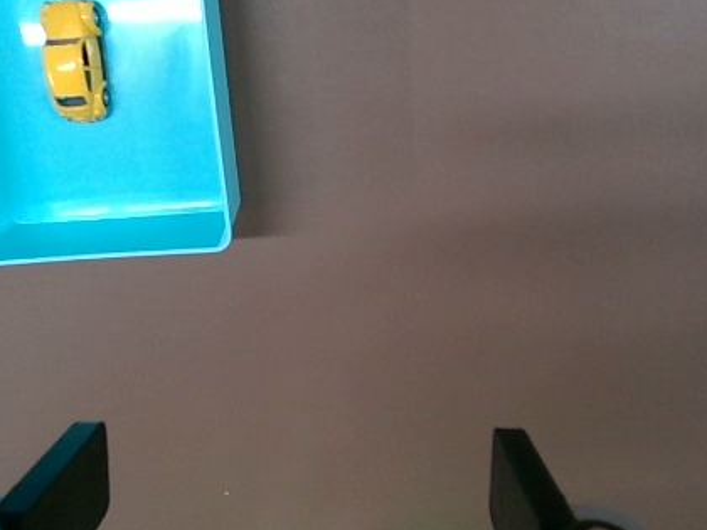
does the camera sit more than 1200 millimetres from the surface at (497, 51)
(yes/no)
no
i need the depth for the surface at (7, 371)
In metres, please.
0.663 metres
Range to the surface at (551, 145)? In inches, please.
23.3 inches
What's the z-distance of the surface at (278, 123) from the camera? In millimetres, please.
586 millimetres
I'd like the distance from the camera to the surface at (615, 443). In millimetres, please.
687 millimetres
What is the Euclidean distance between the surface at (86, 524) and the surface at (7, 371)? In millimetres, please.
599 millimetres
